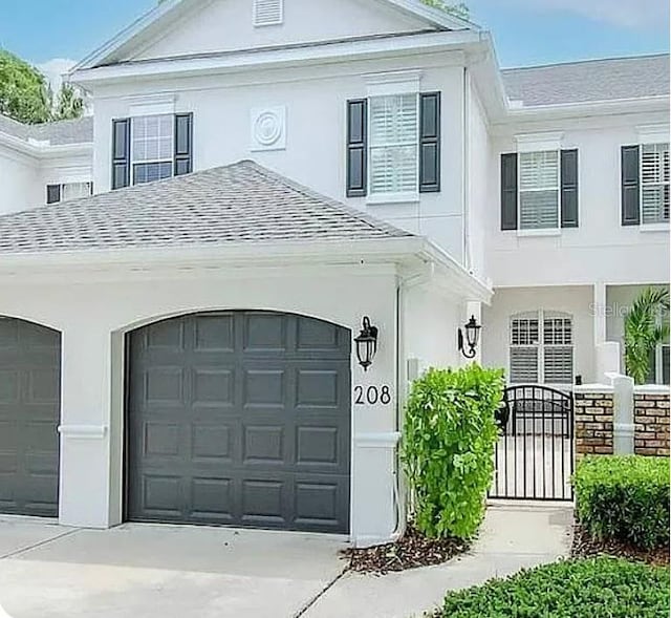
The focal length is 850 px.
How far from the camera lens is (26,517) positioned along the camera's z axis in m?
9.18

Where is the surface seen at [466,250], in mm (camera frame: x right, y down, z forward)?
(1995, -897, 12992)

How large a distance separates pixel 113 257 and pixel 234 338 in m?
1.44

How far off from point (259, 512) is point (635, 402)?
412 cm

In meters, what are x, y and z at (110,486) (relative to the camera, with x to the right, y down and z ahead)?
(-2.31, 1.82, 8.74)

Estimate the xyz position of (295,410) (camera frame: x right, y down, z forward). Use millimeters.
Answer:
(-400, 1009, 8430)

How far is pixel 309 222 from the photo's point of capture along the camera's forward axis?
840 centimetres

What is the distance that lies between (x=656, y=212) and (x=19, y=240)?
11.2 meters

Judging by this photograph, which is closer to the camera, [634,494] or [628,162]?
[634,494]

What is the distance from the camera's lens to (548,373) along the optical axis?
1673 centimetres

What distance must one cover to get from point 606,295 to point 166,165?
861 centimetres

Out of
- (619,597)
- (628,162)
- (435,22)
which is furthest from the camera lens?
(628,162)

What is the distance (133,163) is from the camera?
1419 cm

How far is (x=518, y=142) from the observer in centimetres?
1583

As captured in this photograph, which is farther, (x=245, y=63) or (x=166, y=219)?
(x=245, y=63)

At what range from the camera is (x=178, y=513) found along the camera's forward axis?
877 centimetres

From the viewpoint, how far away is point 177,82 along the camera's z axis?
46.3 feet

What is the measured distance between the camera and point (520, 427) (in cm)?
1605

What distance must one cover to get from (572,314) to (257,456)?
9944mm

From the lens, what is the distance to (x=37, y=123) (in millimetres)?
30922

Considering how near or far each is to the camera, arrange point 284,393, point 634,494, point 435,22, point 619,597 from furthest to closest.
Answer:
point 435,22
point 284,393
point 634,494
point 619,597

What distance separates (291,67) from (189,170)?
7.73 ft

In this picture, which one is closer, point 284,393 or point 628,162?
point 284,393
